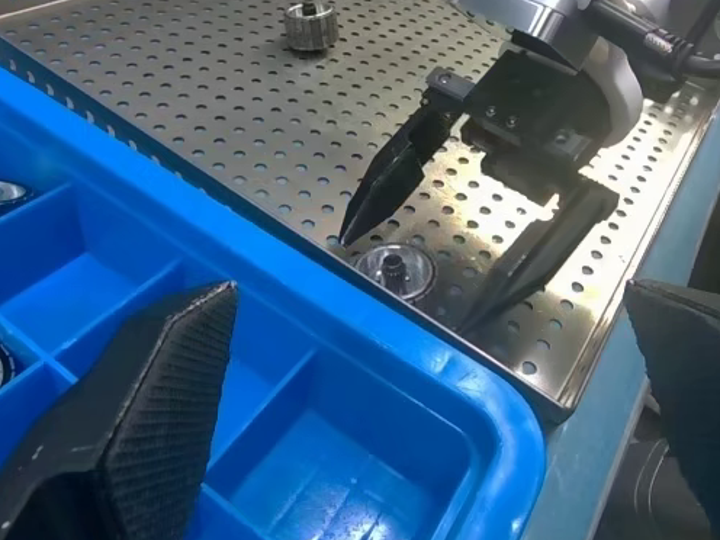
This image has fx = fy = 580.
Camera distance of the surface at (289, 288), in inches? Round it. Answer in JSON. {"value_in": 7}
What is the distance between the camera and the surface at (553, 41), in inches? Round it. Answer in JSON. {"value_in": 7}
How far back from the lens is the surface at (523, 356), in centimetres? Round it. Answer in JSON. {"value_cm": 24}
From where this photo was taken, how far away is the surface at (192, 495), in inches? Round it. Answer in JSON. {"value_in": 3}
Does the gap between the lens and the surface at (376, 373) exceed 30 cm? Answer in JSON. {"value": false}
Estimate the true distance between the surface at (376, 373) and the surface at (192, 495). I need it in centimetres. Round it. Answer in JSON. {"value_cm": 9}
